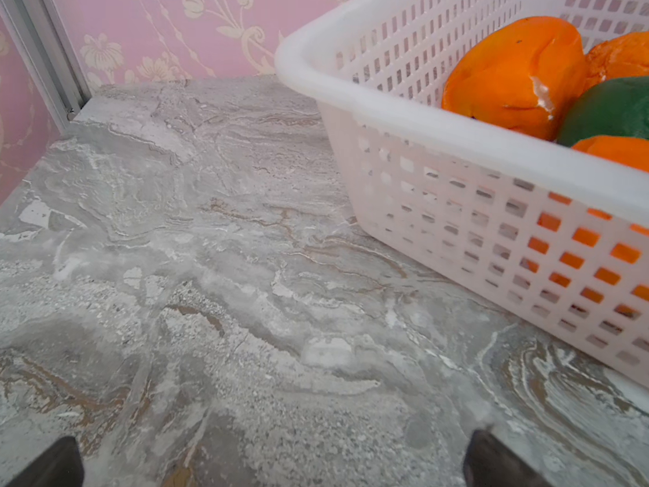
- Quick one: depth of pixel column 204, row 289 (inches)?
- 8.5in
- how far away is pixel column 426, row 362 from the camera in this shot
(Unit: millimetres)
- 190mm
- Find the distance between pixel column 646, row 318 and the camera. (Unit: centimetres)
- 14.6cm
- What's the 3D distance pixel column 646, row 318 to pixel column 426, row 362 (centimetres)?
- 7.9cm
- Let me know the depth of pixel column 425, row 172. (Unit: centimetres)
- 15.8cm
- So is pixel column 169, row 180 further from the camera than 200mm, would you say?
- yes
